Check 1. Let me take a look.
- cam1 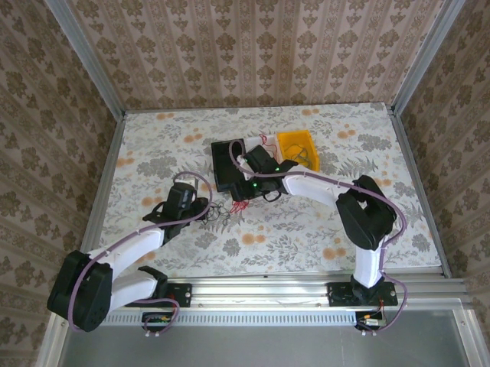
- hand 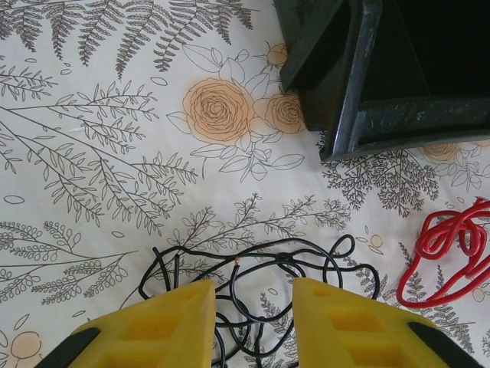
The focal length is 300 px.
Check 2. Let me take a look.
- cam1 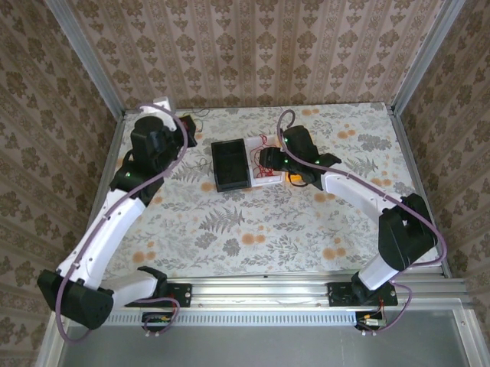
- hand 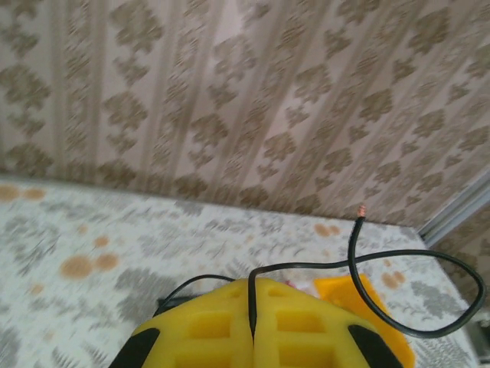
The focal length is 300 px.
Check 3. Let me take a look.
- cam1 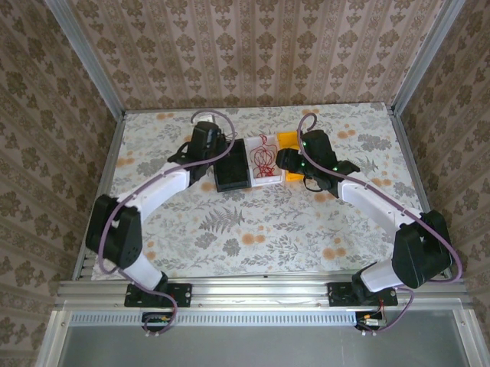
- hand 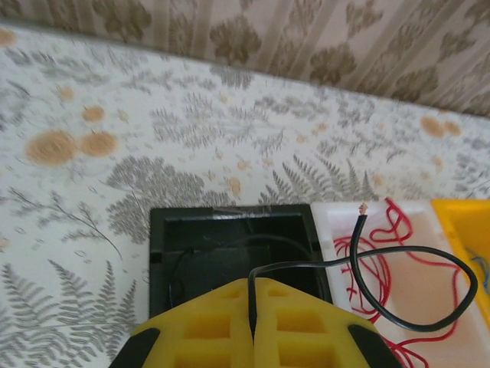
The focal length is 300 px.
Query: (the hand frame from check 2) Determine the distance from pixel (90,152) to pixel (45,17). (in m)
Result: 0.214 metres
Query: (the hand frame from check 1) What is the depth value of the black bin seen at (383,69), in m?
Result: 0.202 metres
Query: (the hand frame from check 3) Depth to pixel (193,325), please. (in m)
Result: 0.071 metres
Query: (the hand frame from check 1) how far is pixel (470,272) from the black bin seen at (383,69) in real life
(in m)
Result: 0.138 metres
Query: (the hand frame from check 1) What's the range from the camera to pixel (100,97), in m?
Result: 0.153 metres
